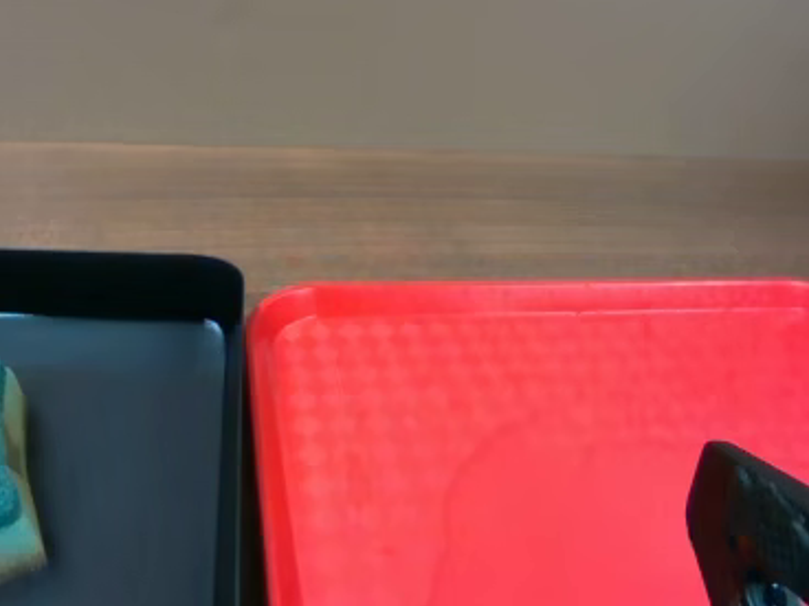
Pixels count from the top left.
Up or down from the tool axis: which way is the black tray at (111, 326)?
Down
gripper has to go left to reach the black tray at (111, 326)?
Yes
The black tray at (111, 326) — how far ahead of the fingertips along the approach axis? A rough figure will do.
10 in
